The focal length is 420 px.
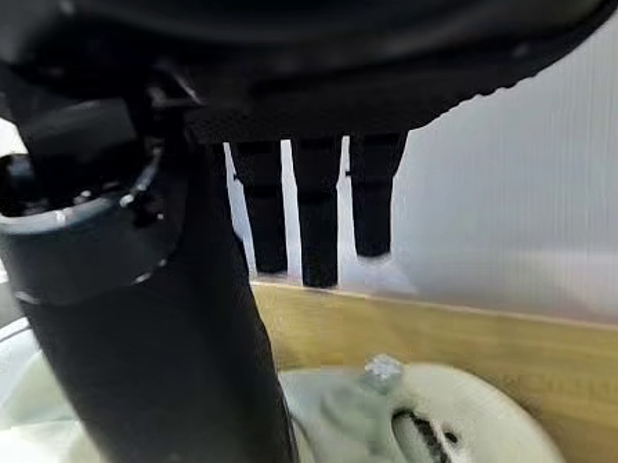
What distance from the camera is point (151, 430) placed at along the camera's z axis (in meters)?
0.065

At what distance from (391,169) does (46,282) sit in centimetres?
12.1

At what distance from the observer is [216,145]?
67 millimetres

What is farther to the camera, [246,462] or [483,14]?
[246,462]

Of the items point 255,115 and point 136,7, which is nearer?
point 136,7

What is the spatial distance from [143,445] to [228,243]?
3.6 centimetres

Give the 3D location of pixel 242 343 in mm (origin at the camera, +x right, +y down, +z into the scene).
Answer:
(-11, 18, 68)

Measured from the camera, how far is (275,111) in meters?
0.065

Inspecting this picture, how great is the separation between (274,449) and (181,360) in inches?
1.26

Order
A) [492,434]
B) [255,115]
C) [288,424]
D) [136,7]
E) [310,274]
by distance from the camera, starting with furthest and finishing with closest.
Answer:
1. [310,274]
2. [492,434]
3. [288,424]
4. [255,115]
5. [136,7]

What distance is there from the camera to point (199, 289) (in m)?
0.060

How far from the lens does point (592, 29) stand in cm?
6.1

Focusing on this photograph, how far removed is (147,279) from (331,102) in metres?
0.038

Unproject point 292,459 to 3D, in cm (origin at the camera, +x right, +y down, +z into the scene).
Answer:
(-0.4, 5.0, 9.1)

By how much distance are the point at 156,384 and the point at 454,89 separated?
62mm

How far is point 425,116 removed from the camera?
0.247 feet

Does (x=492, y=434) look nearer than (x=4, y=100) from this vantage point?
No

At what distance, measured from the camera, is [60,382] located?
2.37 inches

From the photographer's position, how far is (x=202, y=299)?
0.060 m

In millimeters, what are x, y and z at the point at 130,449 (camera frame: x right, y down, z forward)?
(-30, 36, 68)

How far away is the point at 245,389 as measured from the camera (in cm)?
7.0

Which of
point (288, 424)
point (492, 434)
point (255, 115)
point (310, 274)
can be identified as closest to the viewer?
point (255, 115)
